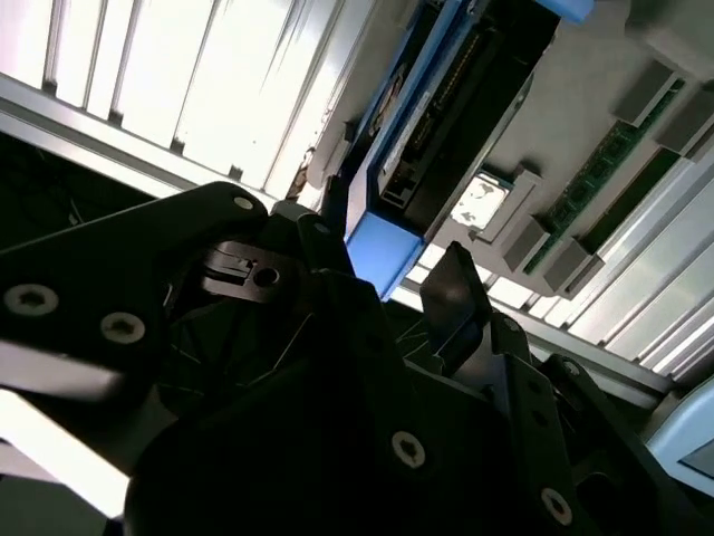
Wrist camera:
Query: Depth ordering question: the surface at <60, 139> in front of the surface at <396, 409> relative to the camera? Write 1 for yes and 0 for no.
Result: 0
Query: From this vantage point, how far off is the surface at <598, 218> in centimetres? Roughly is fine. Just the number.
Result: 30
Query: Calculate the distance from the surface at <688, 312> to the surface at <396, 409>. [centimetres] Roughly is fine. Just the number.
Result: 38
Query: Find the depth of the surface at <688, 312>. [centimetres] Roughly is fine. Just the number.
Result: 35
Query: How far into the scene is the surface at <360, 107>, counting from the camera in centimetres? Roughly is fine. Just the number.
Result: 27
Query: Tell me how far into the scene the surface at <443, 187> sits, measured from the camera. [centimetres] Roughly is fine. Just the number.
Result: 13
